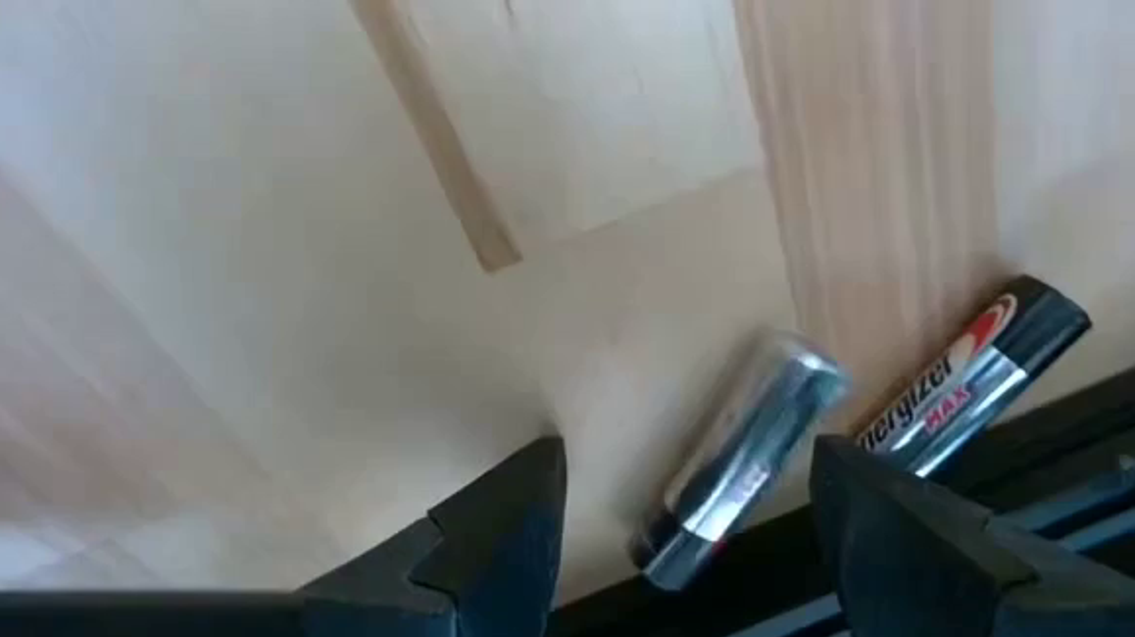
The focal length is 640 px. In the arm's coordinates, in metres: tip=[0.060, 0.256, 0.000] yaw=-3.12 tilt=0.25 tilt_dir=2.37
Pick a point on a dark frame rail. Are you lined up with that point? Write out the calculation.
Dark frame rail: at (1088, 489)
Spot straight below the gripper: (688, 463)
Error right in the picture ≈ 0.071 m
Error up in the picture ≈ -0.006 m
Picture right, in the arm's axes = (cos(yaw), sin(yaw)) = (cos(-3.12), sin(-3.12)) = (-1.000, -0.022)
Picture up, in the arm's axes = (-sin(yaw), cos(yaw)) = (0.022, -1.000)
Move = error right × picture right + error up × picture up = 0.071 × (-1.000, -0.022) + (-0.006) × (0.022, -1.000) = (-0.071, 0.004) m
New position = tip + move = (0.060, 0.256) + (-0.071, 0.004) = (-0.011, 0.260) m
Distance to move = √((-0.071)² + 0.004²) = 0.071 m
Lined up (within 0.02 m)? 0.071 ≥ 0.02, so no
